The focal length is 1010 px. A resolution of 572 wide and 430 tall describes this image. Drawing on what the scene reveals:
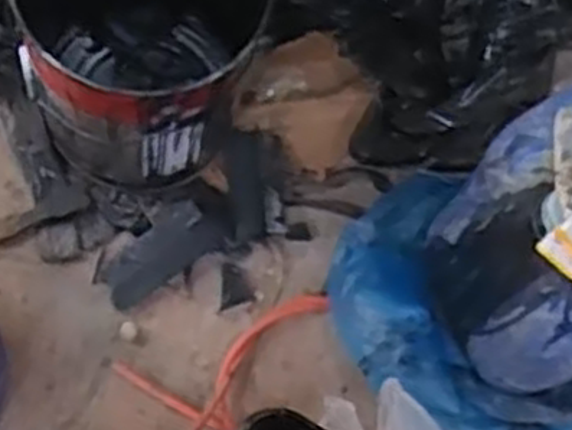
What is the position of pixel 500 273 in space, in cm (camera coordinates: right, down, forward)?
(24.3, 6.7, 115.9)

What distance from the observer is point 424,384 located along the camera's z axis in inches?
50.50

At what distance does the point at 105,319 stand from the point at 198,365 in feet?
0.449

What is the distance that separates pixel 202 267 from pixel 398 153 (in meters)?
0.304

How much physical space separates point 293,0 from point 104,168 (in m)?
0.338

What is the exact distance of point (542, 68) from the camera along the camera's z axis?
1352 mm

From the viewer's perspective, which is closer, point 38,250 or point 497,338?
point 497,338

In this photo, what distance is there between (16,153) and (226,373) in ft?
1.374

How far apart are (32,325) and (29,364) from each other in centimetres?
5.2

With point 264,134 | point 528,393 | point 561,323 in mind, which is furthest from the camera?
point 264,134

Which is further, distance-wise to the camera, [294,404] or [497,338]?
[294,404]

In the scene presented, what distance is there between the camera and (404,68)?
4.597ft

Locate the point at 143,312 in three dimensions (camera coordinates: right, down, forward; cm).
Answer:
(-19.0, 12.9, 132.6)

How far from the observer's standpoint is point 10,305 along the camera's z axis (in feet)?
4.300

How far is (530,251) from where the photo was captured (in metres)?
1.076

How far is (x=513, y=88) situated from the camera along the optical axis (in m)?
1.349

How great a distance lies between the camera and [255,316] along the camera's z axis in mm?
1343

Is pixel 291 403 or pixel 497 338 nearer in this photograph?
pixel 497 338

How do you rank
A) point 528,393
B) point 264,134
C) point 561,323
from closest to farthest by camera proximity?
point 561,323, point 528,393, point 264,134

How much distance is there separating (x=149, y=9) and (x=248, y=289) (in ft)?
1.364

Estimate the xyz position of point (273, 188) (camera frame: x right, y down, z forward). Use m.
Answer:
(-0.018, -0.036, 1.368)

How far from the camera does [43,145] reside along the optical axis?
1373 millimetres

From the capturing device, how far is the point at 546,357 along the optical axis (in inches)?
45.82
